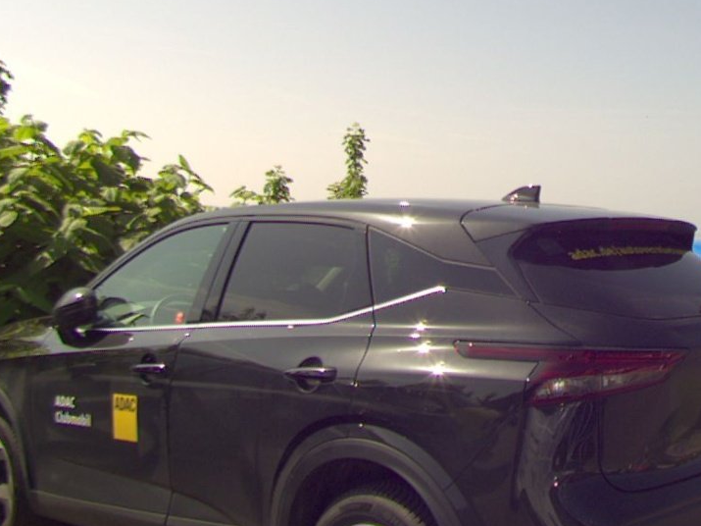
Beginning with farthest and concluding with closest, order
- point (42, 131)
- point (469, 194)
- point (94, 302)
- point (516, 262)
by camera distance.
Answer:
1. point (42, 131)
2. point (94, 302)
3. point (469, 194)
4. point (516, 262)

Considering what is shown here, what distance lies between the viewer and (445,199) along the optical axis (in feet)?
11.1

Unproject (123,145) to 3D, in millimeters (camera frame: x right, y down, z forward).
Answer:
(-1867, -961, 8595)

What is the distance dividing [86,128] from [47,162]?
1.18 meters

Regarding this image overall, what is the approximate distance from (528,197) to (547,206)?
0.32m

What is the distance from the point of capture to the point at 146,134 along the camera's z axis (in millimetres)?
8046

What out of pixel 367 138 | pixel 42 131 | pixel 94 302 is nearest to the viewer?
pixel 94 302

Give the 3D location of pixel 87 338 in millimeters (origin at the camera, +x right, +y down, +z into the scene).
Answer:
(-1103, 301, 4455)

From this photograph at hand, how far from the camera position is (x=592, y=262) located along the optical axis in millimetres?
3104

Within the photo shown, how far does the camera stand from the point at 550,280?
2828mm

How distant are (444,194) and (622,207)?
76cm

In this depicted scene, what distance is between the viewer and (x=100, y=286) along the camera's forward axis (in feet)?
15.1

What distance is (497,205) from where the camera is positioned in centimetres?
327

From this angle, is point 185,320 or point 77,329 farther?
point 77,329

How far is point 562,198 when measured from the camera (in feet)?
12.0

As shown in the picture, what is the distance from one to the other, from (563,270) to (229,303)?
55.0 inches

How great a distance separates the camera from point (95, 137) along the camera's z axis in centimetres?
849

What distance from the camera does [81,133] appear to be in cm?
765

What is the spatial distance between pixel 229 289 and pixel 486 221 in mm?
1171

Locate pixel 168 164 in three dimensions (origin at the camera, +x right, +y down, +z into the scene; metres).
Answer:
(-1.37, -0.75, 7.87)

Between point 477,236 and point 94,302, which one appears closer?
point 477,236

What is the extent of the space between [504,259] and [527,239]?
99mm

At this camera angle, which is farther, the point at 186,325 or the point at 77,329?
the point at 77,329
